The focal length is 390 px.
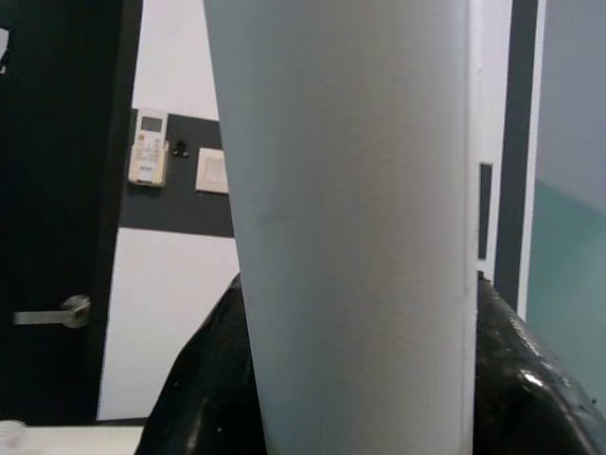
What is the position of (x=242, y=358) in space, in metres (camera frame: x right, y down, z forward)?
(-0.011, 0.021, 0.062)

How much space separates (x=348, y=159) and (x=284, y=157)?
0.036ft

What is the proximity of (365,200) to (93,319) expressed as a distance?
0.786 metres

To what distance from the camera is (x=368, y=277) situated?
6.5 cm

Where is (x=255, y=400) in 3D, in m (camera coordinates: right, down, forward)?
(-0.009, 0.027, 0.061)

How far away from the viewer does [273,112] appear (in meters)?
0.064

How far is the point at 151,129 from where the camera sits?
729mm

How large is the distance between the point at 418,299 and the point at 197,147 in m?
0.740

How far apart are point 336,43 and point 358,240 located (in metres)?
0.031

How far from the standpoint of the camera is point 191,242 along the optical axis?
772mm

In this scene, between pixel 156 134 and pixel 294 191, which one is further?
pixel 156 134

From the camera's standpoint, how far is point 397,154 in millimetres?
62

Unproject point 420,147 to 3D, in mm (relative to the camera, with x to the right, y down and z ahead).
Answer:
(18, -13, 62)

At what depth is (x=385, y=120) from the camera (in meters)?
0.061

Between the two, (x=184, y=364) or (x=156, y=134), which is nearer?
(x=184, y=364)

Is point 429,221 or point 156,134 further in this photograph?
point 156,134

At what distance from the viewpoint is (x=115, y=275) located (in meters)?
0.730

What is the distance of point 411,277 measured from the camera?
0.066 m

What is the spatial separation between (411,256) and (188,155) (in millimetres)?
739

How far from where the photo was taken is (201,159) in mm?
747

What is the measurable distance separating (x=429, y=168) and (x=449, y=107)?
1.0 centimetres
